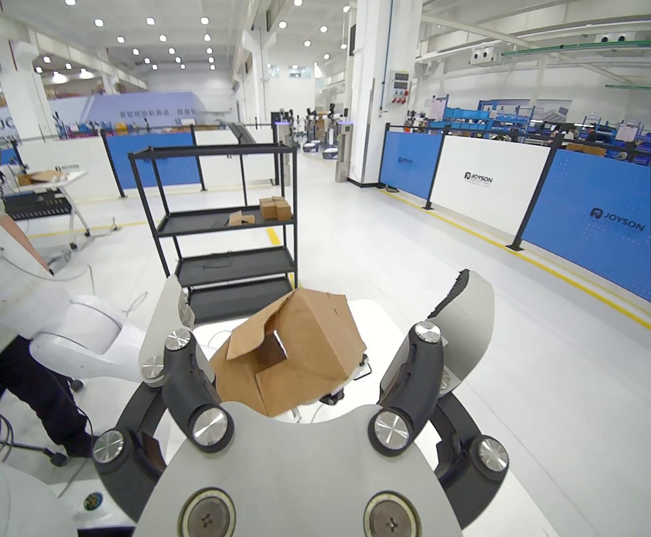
Operator: Tell me how far it is between the spot at pixel (164, 78) and the spot at pixel (222, 272). [centimeters]
Robot: Approximately 512 cm.
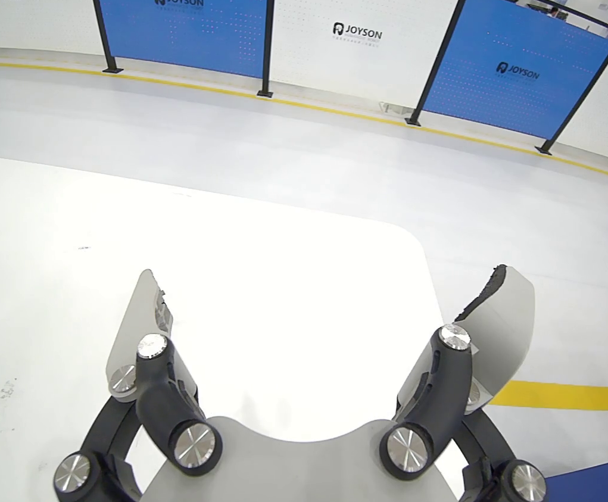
Operator: Tell me how far it is between the spot at pixel (511, 37) and the spot at pixel (465, 226). [centimeters]
Robot: Approximately 183 cm.
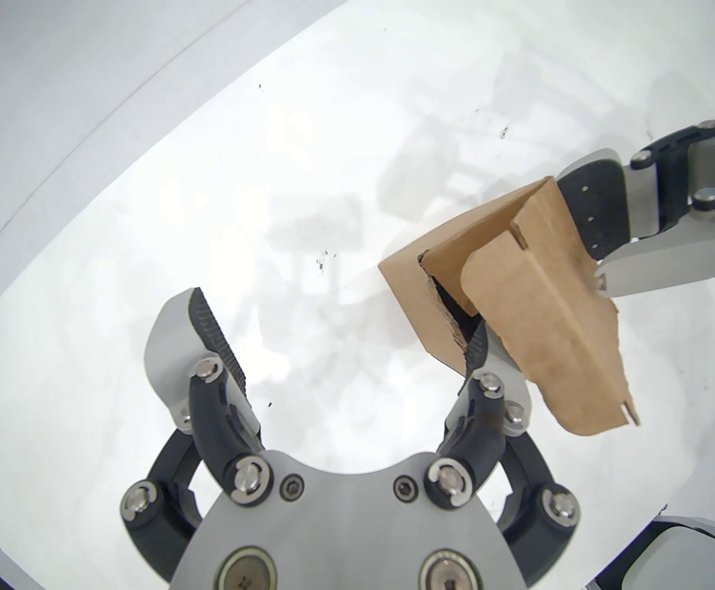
Operator: Tell me how far it is between the spot at pixel (92, 504) and the spot at pixel (209, 320). [centimeters]
Robot: Approximately 23 cm.
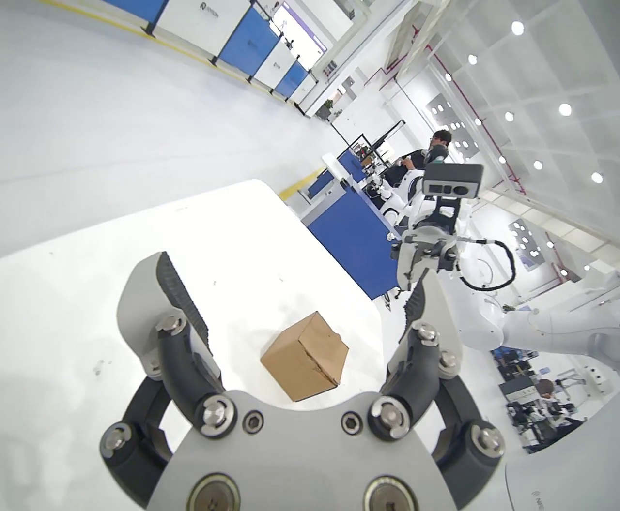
Operator: Tell me how far it is between the spot at pixel (243, 456) and the spot at pixel (321, 370). [centimeters]
Robot: Approximately 27 cm.
